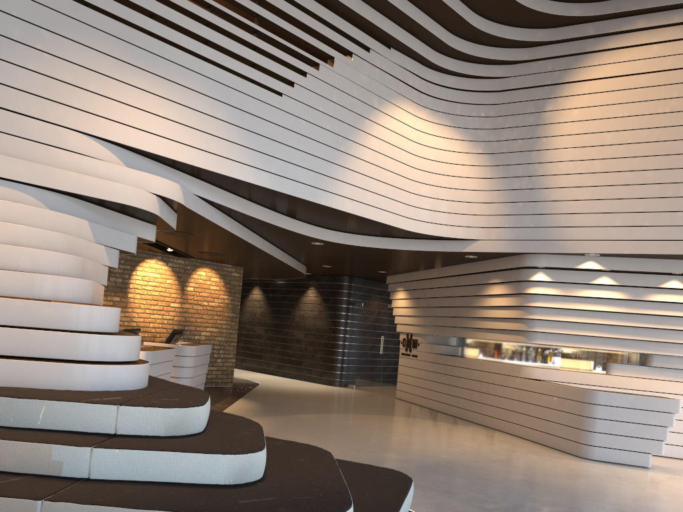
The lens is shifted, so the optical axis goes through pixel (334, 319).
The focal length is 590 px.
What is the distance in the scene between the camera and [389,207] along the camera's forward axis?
7.99m

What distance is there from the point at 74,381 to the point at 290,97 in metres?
4.35

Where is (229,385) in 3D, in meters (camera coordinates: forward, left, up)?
(12.41, 2.21, -1.39)

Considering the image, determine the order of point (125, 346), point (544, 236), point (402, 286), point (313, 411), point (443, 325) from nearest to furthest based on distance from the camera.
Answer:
point (125, 346)
point (544, 236)
point (313, 411)
point (443, 325)
point (402, 286)

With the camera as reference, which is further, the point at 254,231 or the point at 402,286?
the point at 402,286

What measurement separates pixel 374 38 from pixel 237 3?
2224 millimetres

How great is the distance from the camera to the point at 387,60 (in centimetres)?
779

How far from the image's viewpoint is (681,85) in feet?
24.1

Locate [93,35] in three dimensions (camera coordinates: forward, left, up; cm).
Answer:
(496, 204, 240)

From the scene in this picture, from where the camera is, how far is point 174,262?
37.0 ft

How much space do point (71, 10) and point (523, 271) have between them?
21.2 feet

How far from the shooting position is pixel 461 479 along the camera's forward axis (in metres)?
5.97

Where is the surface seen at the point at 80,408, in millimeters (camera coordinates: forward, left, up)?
(3191, 1380, -482)

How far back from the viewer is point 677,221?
7.30 metres

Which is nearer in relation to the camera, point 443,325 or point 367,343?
point 443,325

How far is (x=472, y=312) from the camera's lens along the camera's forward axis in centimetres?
1009

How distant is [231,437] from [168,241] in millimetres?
6205

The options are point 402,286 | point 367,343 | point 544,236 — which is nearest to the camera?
point 544,236

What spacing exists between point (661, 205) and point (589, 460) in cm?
336

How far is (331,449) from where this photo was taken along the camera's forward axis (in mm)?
6908

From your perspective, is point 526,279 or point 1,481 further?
point 526,279

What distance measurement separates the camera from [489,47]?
8300mm

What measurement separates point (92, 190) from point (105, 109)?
2.43 ft
